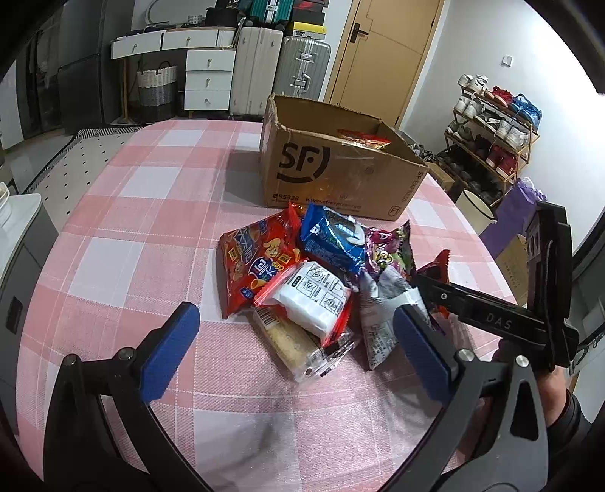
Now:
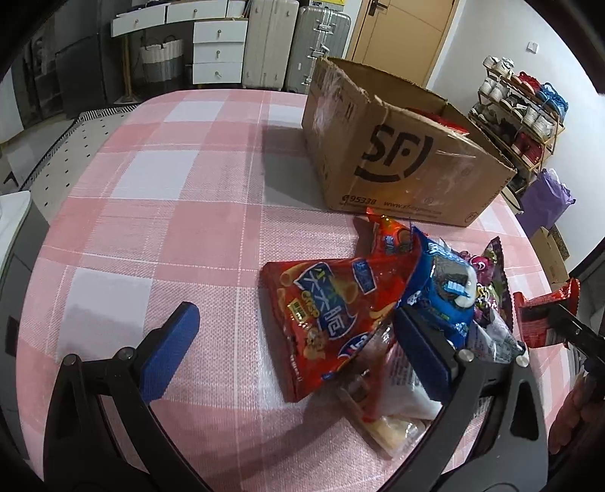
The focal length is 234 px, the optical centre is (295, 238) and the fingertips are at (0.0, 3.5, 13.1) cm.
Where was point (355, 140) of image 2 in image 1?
[273, 155]
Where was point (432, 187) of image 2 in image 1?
[342, 185]
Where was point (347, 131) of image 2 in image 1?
[270, 149]
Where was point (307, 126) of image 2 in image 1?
[261, 149]
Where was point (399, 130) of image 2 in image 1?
[301, 145]
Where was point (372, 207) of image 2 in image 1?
[297, 203]
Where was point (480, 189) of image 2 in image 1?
[393, 185]
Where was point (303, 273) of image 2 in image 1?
[237, 232]
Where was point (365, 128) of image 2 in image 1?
[278, 146]
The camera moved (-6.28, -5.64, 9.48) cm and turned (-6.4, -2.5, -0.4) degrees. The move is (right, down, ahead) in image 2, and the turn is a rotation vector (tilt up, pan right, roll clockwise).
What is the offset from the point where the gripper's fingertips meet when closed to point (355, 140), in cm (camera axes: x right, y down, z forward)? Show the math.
Same point in image 1: (273, 155)
Lens distortion: too large to triangulate
Estimated depth ≈ 17.0 cm
Right of the camera ≈ 4.8 cm
Down from the camera ≈ -7.8 cm
From the fingertips = (right, down, depth) - fingertips = (4.8, -7.8, 17.0) - (0.0, 3.5, 13.1) = (4.8, -11.3, 3.9) cm
Is that point where the fingertips would close? no
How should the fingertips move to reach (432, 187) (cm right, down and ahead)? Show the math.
Same point in image 1: (342, 185)
Lens distortion: too large to triangulate
Estimated depth ≈ 21.2 cm
Right of the camera ≈ 14.4 cm
Down from the camera ≈ -5.4 cm
From the fingertips = (right, down, depth) - fingertips = (14.4, -5.4, 21.2) - (0.0, 3.5, 13.1) = (14.4, -8.9, 8.1) cm
Is that point where the fingertips would close? no
